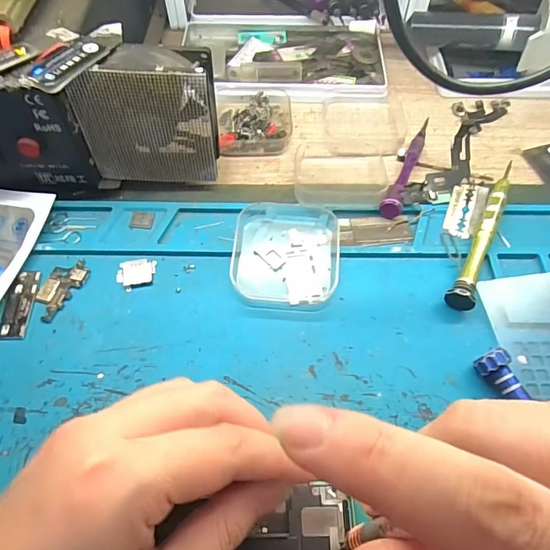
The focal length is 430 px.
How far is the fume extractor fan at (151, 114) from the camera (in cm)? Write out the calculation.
Edges: (71, 107), (216, 107)
Real span parallel to the image plane ≈ 9.1 cm
Span in the image = 216 - 71 = 145 px
Depth = focal length * real span / span in the image = 430 * 9.1 / 145 = 27.0 cm
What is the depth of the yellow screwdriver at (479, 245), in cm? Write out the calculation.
Edges: (512, 161), (449, 307)
Real span parallel to the image plane ≈ 10.0 cm
Span in the image = sqrt((512 - 449)^2 + (307 - 161)^2) = 159 px
Depth = focal length * real span / span in the image = 430 * 10.0 / 159 = 27.0 cm
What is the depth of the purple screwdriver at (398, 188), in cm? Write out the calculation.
Edges: (428, 119), (380, 215)
Real span parallel to the image plane ≈ 7.7 cm
Span in the image = sqrt((428 - 380)^2 + (215 - 119)^2) = 107 px
Depth = focal length * real span / span in the image = 430 * 7.7 / 107 = 30.9 cm
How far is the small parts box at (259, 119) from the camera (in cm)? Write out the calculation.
Edges: (218, 123), (292, 123)
Real span parallel to the image plane ≈ 5.8 cm
Span in the image = 292 - 218 = 74 px
Depth = focal length * real span / span in the image = 430 * 5.8 / 74 = 33.7 cm
